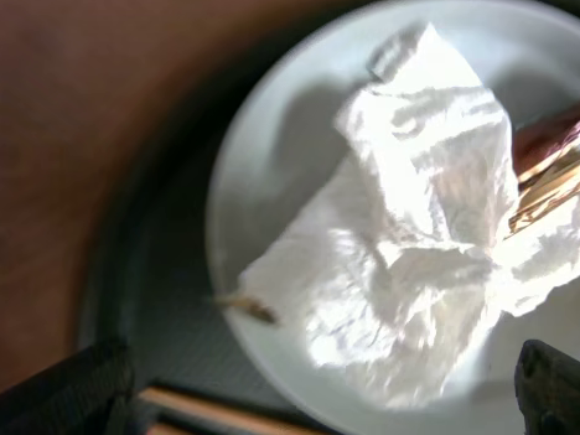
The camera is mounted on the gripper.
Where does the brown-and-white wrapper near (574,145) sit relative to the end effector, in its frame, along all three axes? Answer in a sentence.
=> Travel 100 mm right, 29 mm up and 85 mm forward.
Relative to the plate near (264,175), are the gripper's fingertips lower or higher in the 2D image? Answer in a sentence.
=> The gripper's fingertips are lower in the 2D image.
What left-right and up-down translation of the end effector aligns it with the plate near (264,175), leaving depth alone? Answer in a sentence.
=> You'd go 26 mm left and 12 mm up.
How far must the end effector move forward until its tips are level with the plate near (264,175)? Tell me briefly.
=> 96 mm ahead.
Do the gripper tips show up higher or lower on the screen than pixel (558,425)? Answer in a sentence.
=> The gripper tips are higher in the picture.
